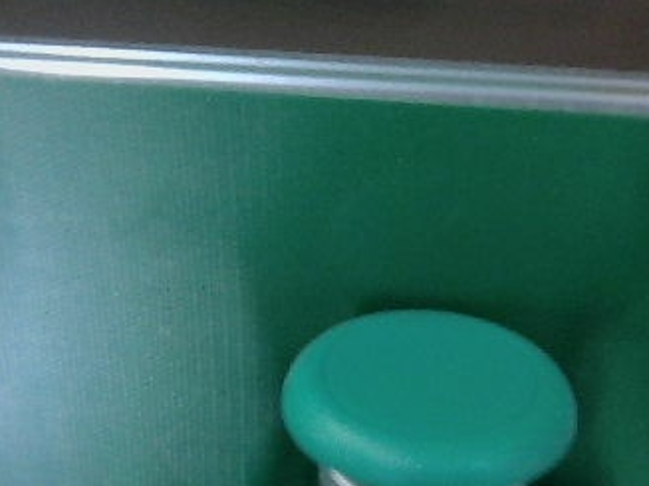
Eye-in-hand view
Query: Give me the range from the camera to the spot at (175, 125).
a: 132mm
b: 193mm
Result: a
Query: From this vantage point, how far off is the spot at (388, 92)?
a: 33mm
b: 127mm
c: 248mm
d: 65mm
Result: b
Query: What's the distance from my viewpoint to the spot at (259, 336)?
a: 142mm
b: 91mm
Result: a
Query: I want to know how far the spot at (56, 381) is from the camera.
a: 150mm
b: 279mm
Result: a
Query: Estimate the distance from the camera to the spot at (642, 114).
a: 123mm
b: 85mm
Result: a
